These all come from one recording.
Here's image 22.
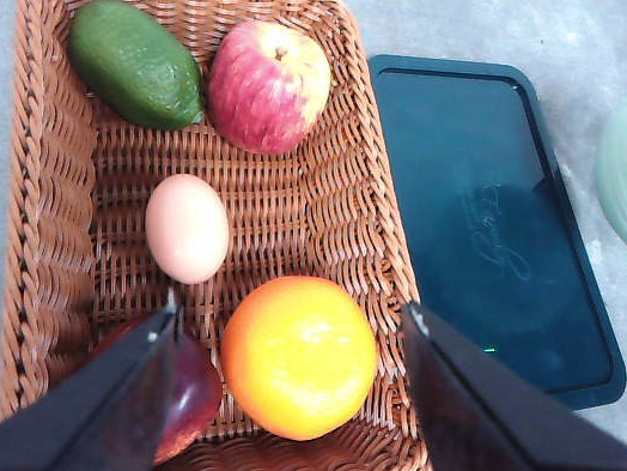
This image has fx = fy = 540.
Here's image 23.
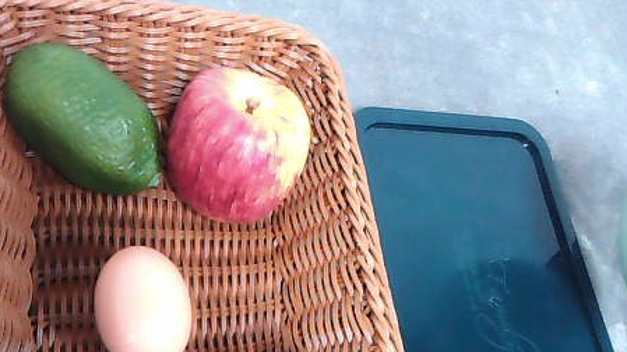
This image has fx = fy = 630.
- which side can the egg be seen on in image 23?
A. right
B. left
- B
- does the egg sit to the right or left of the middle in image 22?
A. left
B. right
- A
